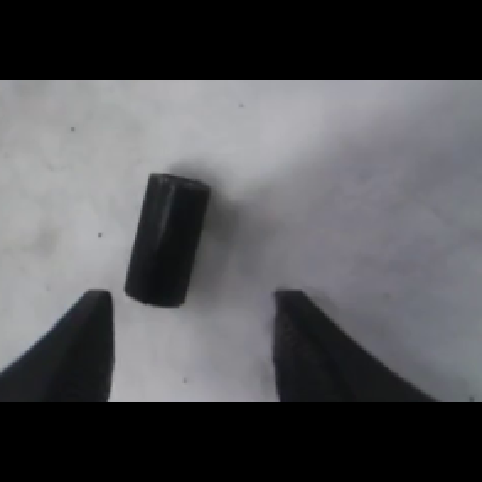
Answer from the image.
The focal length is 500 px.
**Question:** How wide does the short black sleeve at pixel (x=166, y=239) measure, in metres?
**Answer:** 0.016 m

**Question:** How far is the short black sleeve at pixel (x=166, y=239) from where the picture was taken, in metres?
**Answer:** 0.130 m

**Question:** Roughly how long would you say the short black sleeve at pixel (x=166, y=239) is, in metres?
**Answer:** 0.034 m

